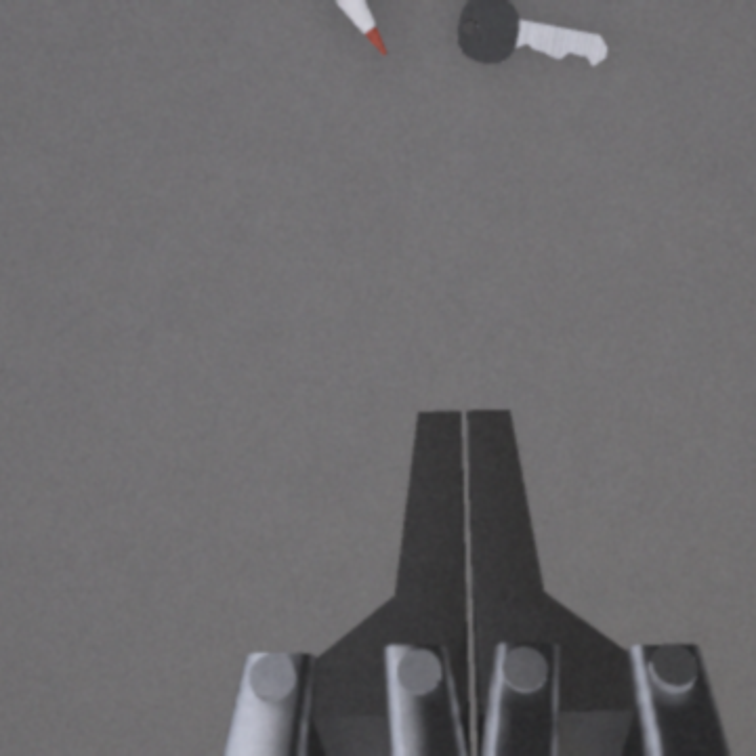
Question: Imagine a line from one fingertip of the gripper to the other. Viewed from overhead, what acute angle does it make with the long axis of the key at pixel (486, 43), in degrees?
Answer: 12 deg.

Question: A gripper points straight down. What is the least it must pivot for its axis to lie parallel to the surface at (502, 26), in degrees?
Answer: 90 deg.

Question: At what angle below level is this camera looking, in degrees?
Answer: 73 deg.

